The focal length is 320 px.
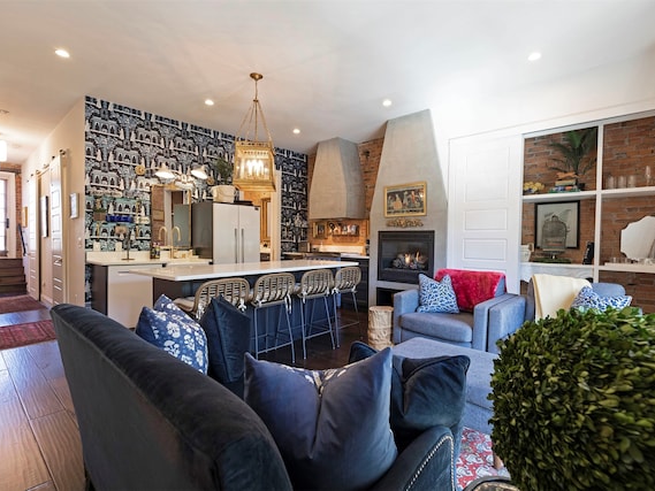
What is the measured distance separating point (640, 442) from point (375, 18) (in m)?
3.21

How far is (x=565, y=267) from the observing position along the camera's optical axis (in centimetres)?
400

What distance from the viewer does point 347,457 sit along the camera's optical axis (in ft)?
2.47

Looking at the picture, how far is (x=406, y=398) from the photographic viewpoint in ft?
3.22

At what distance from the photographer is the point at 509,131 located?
4168 mm

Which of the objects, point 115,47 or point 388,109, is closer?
point 115,47

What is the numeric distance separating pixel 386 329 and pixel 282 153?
4640 millimetres

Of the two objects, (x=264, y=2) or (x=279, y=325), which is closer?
(x=264, y=2)

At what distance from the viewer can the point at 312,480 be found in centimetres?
75

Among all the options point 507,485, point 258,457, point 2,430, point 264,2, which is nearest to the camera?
point 258,457

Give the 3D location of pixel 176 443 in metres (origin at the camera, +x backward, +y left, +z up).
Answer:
(-0.54, 0.25, -0.33)

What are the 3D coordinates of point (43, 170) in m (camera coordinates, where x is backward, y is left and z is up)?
(-6.11, 5.31, 1.40)

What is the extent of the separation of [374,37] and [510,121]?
2.26m

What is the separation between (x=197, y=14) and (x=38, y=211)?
6096 millimetres

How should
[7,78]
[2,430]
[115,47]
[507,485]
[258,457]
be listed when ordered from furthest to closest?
[7,78] → [115,47] → [2,430] → [507,485] → [258,457]

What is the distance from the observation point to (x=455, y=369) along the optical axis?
995mm

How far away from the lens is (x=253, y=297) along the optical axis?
305cm

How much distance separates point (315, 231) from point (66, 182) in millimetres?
4382

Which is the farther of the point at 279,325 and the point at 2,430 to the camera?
the point at 279,325

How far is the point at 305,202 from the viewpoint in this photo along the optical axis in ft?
24.1

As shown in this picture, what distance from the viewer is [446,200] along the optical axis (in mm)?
4704

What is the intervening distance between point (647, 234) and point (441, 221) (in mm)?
2344

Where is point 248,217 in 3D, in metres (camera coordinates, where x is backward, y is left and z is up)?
(-5.44, 1.33, 0.46)
